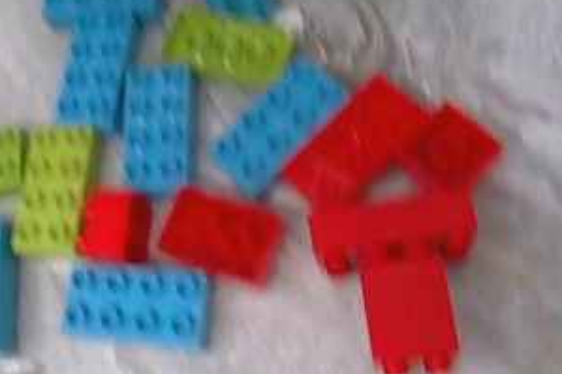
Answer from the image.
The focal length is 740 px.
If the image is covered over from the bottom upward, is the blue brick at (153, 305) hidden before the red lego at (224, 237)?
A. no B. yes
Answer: B. yes
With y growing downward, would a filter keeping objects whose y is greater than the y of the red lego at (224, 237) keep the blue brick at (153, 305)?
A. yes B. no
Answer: A. yes
